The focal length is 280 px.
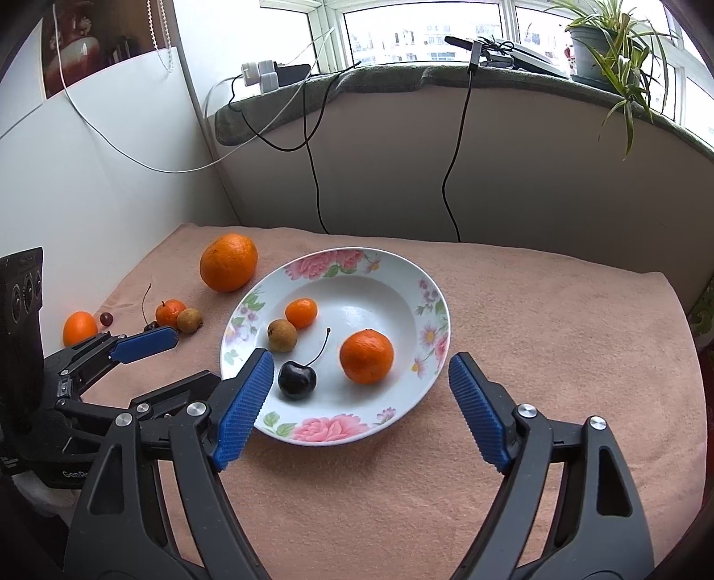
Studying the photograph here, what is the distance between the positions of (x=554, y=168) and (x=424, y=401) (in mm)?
353

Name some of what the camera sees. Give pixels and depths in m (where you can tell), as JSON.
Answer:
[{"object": "floral plate", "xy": [429, 286], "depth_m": 0.211}, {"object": "stemmed tangerine", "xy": [367, 357], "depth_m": 0.168}, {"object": "brown longan", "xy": [282, 334], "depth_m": 0.209}, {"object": "dark cherry", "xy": [297, 379], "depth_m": 0.177}, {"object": "small kumquat", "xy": [301, 312], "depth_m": 0.228}, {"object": "small red fruit", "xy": [105, 317]}]

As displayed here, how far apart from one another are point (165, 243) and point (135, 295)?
13.8cm

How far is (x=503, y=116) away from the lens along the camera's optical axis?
27.7 cm

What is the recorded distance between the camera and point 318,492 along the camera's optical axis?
135 millimetres

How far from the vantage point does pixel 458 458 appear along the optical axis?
139mm

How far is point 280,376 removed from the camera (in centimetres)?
18.1

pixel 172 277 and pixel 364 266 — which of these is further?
pixel 172 277

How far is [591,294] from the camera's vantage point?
0.201 metres

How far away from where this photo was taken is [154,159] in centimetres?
37.7

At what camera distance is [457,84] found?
10.73 inches

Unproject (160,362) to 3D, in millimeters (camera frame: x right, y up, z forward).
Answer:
(-216, -88, 233)

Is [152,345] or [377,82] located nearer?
[152,345]

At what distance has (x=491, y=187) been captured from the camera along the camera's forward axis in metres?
0.348

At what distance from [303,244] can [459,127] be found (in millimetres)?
261

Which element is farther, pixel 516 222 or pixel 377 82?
pixel 516 222

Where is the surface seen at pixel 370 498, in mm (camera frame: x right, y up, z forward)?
(7, -132, 129)

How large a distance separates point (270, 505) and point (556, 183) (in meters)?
0.479
